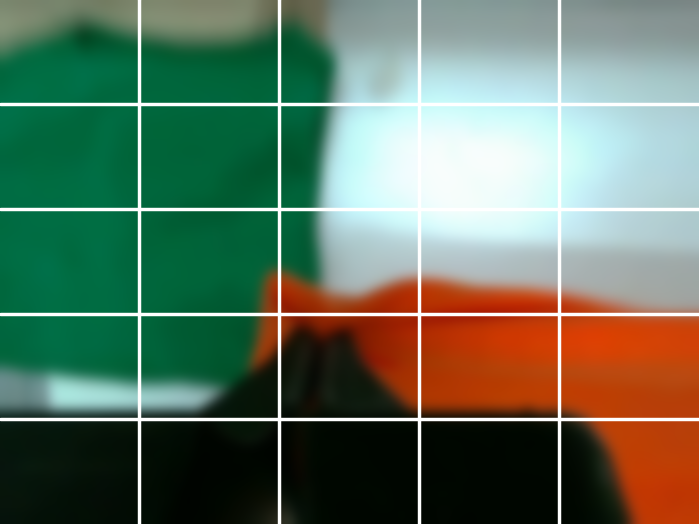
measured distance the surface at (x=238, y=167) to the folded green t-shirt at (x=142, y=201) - 0.066 m
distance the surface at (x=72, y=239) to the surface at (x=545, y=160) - 0.326 m
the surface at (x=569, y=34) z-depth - 0.337 m
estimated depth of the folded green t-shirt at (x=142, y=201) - 0.310 m
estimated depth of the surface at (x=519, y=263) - 0.343 m
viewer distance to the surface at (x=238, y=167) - 0.309 m
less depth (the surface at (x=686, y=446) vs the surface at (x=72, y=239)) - the surface at (x=686, y=446)
